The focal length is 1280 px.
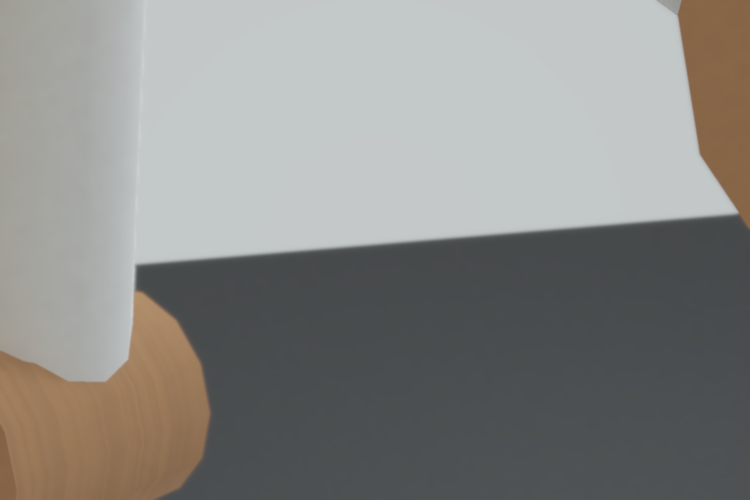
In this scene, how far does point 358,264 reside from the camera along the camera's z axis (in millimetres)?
5045

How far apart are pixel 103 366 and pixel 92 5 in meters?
0.120

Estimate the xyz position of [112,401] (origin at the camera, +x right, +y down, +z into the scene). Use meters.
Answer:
(-0.089, 0.051, 0.431)

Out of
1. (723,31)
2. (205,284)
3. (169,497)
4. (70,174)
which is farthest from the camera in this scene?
(205,284)

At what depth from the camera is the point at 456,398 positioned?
345.6 cm

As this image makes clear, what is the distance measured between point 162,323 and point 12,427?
0.270 feet

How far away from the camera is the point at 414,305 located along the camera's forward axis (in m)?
4.432

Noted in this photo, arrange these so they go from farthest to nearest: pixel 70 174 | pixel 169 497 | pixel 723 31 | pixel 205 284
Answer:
1. pixel 205 284
2. pixel 169 497
3. pixel 70 174
4. pixel 723 31

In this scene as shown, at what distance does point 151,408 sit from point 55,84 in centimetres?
12.0

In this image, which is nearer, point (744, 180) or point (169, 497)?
point (744, 180)

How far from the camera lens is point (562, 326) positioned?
418.6cm

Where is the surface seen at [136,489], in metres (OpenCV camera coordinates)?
(-0.084, 0.084, 0.449)

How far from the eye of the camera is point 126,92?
413 millimetres

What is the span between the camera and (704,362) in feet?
12.548

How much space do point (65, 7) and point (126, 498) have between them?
6.77 inches

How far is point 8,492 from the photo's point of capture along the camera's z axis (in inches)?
15.68

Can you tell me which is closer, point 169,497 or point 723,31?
point 723,31

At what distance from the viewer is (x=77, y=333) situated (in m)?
0.420

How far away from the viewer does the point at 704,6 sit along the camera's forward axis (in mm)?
167

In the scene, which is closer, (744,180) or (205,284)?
(744,180)

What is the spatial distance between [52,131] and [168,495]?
246.9 cm

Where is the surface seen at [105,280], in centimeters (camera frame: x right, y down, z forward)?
(-8.9, 1.0, 42.2)

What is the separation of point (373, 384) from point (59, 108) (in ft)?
10.460
